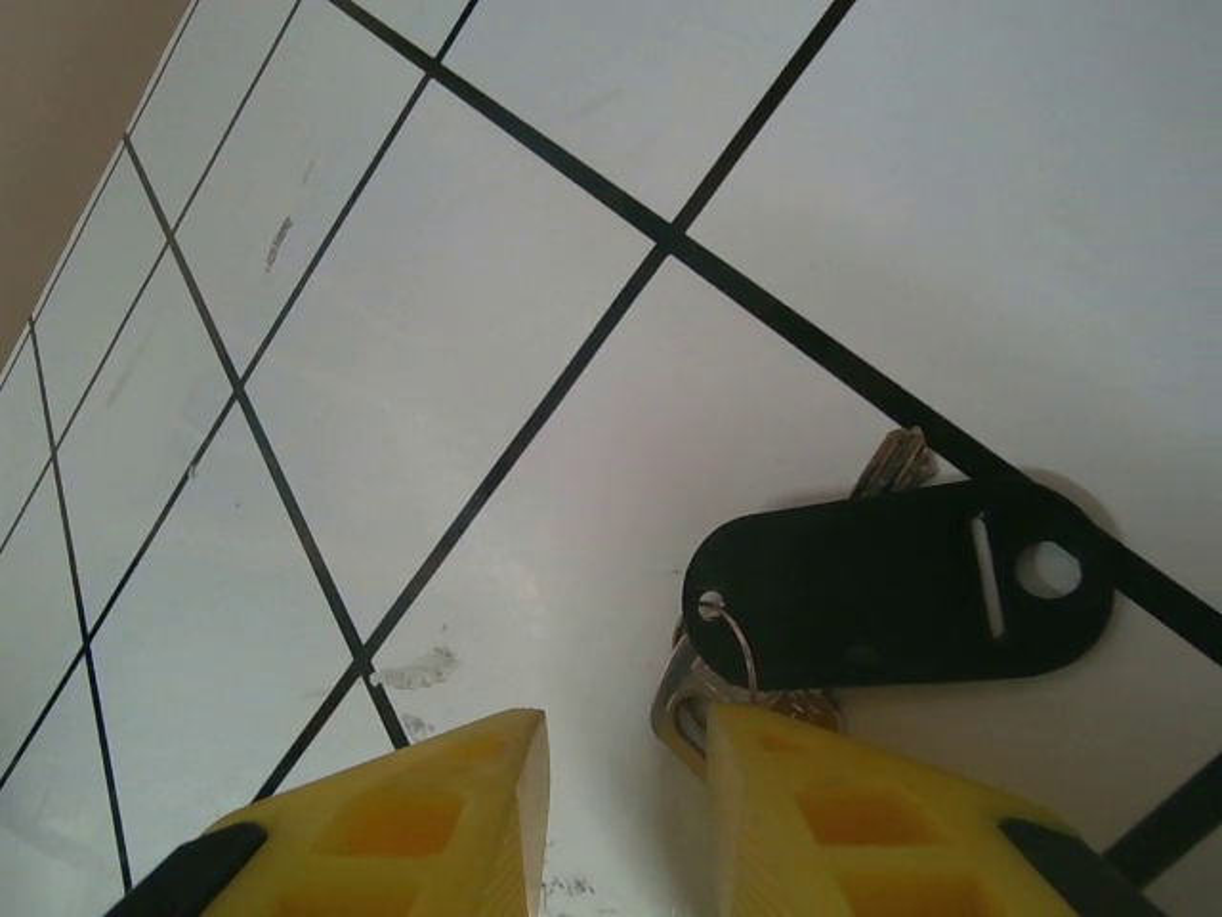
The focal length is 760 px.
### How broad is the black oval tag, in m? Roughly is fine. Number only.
0.02

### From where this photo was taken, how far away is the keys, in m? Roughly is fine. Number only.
0.10

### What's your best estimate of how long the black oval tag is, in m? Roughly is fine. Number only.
0.05

